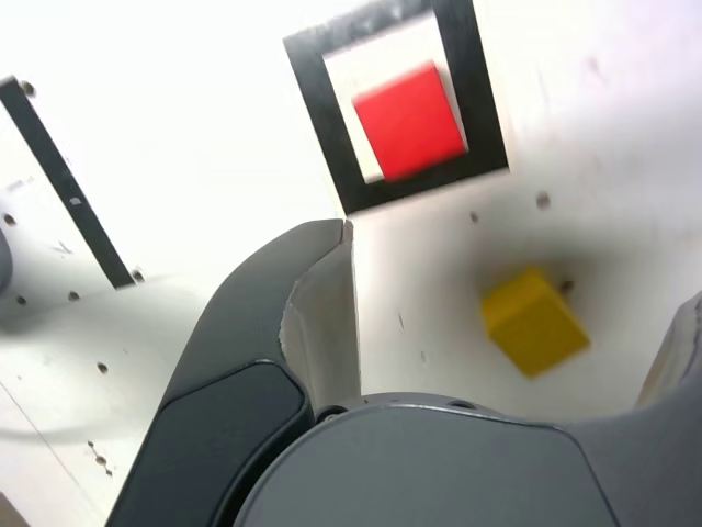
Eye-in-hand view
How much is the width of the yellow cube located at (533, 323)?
4.3 cm
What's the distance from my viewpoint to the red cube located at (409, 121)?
19.9 cm
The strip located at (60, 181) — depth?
29.0 cm
